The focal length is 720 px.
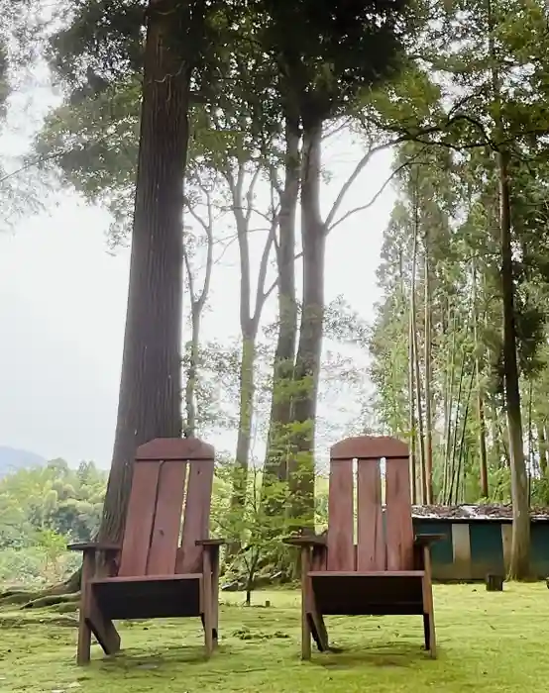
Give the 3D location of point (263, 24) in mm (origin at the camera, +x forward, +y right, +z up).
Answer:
(6305, -100, 2833)

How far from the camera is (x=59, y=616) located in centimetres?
451

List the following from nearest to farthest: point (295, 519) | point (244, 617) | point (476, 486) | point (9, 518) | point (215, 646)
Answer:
point (215, 646) → point (244, 617) → point (295, 519) → point (9, 518) → point (476, 486)

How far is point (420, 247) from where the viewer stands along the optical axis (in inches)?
590

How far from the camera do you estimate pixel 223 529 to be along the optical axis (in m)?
5.70

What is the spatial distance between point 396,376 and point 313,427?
7.57 m

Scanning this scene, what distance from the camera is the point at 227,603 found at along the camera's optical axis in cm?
582

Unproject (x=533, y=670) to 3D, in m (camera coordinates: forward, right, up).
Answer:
(2.53, 0.91, -1.15)

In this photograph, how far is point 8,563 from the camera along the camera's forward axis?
11625mm

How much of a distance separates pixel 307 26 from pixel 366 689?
5.27 meters

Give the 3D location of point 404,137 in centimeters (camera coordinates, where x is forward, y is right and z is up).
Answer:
(1063, 193, 310)

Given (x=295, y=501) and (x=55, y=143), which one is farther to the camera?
(x=55, y=143)

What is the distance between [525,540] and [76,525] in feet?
24.7

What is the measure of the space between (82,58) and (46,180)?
4.69m

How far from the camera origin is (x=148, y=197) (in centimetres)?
495

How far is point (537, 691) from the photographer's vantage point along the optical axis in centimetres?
216

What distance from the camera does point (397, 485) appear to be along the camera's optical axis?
10.6ft

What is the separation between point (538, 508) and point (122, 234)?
27.8 feet

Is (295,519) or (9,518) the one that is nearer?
(295,519)

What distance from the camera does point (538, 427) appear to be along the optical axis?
14516 mm

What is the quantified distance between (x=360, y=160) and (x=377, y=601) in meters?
9.66

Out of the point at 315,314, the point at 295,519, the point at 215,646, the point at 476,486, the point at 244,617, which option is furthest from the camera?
the point at 476,486
